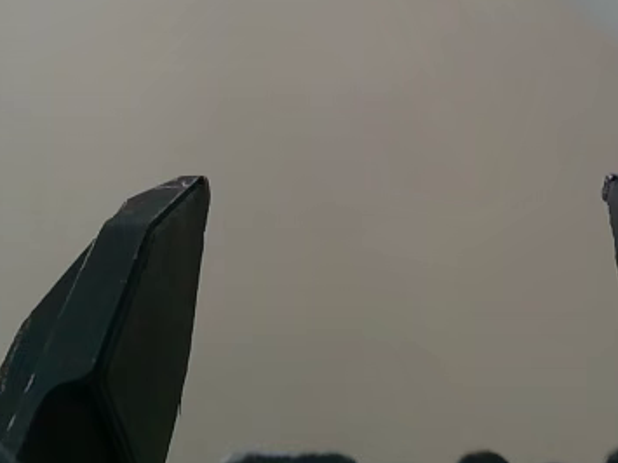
Camera distance of the surface at (x=221, y=119)? Roughly is fine. Write numbers in words. two hundred ninety-seven millimetres
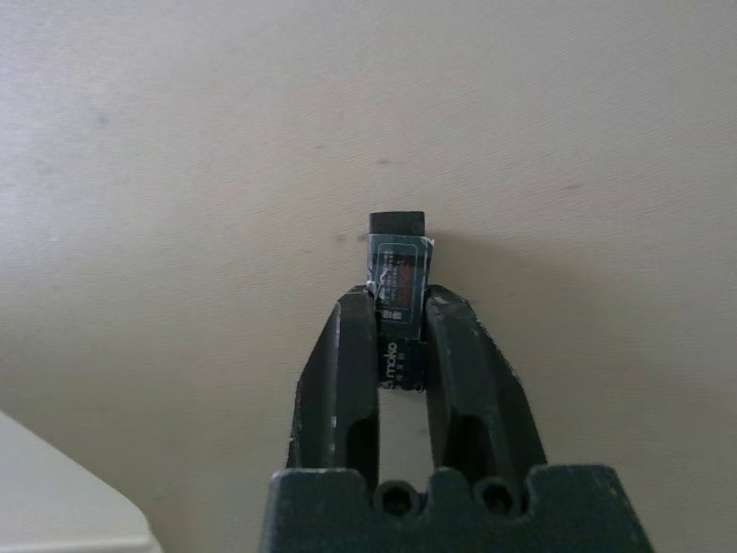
Camera distance of the surface at (x=126, y=517)? Roughly is fine. Write numbers in words. one hundred twenty-eight millimetres
